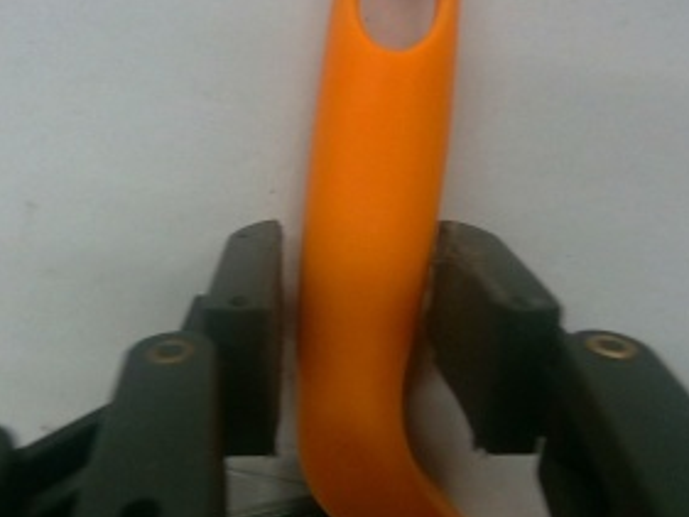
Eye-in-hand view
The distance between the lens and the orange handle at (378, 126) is 95 mm.
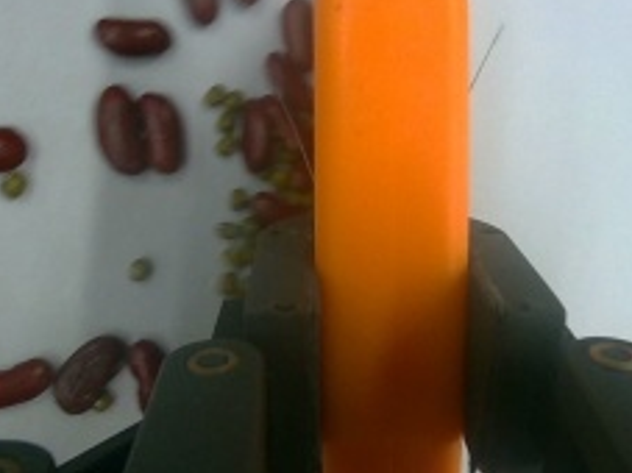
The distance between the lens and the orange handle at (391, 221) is 72 mm.
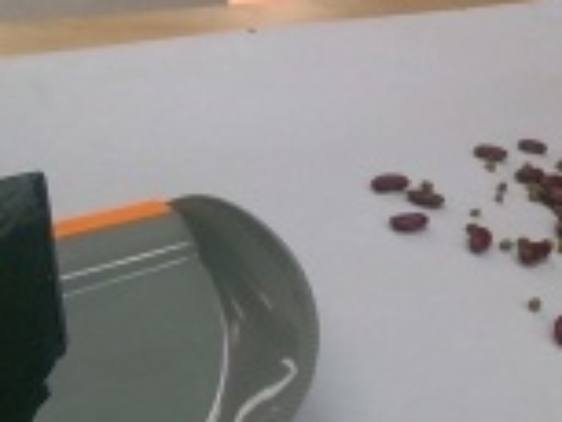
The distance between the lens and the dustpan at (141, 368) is 238 mm.
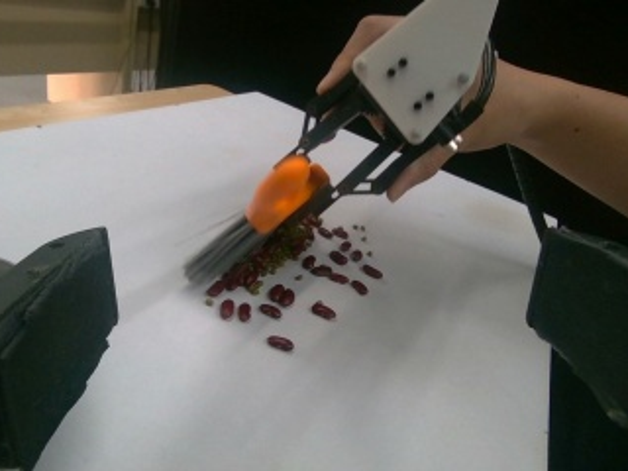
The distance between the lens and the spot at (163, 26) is 1483 mm.
